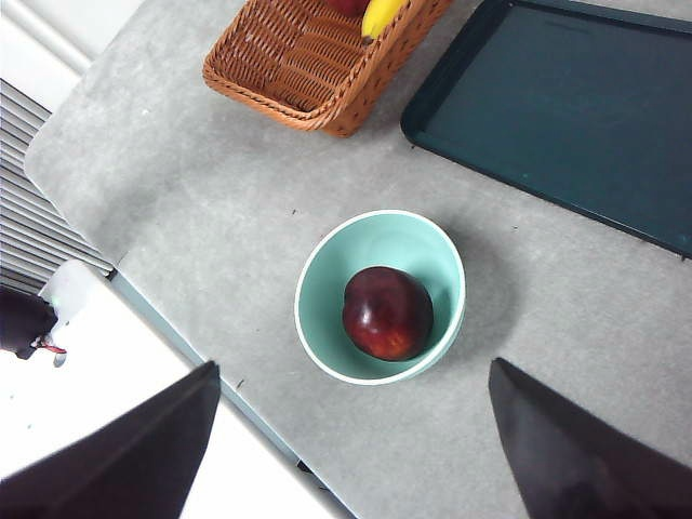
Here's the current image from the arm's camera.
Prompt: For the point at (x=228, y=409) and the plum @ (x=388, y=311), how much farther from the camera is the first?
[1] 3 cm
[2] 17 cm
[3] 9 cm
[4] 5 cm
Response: 3

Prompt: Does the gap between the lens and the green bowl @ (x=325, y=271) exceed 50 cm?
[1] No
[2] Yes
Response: 1

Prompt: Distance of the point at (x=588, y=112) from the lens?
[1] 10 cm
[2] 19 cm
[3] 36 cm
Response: 3

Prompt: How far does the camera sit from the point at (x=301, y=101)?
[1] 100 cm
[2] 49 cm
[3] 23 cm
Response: 2

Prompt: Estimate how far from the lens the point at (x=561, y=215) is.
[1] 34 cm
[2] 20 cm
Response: 1

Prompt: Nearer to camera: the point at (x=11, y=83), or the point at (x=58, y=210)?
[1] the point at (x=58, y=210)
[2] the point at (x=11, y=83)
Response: 1

